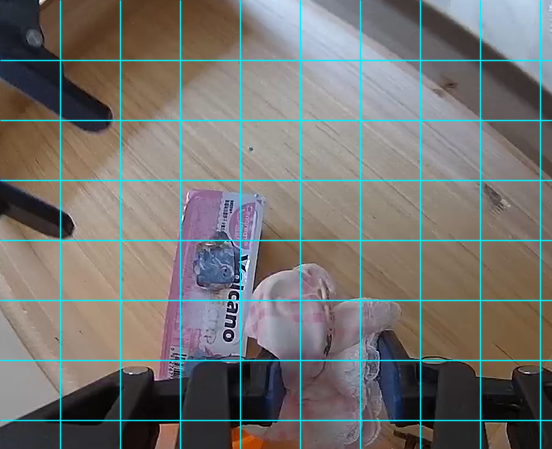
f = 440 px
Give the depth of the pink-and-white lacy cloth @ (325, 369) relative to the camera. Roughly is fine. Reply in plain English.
Close to 118 mm.
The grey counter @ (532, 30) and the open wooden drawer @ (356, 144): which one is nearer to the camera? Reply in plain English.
The grey counter.
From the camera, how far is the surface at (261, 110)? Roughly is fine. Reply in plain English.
Around 276 mm.
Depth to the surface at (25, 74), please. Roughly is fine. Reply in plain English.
Approximately 124 mm.
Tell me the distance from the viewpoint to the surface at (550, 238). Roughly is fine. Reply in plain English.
About 222 mm from the camera.
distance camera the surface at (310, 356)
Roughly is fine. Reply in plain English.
Approximately 116 mm.
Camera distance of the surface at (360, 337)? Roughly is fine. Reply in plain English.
I'd estimate 120 mm.
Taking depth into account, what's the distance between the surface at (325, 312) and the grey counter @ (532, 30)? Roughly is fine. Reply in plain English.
Somewhere around 94 mm.
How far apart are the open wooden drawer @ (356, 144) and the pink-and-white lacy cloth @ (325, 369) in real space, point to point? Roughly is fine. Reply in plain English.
Roughly 172 mm.
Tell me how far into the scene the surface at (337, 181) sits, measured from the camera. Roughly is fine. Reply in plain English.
It's about 256 mm away.
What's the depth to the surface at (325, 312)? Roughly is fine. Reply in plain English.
122 mm, roughly.
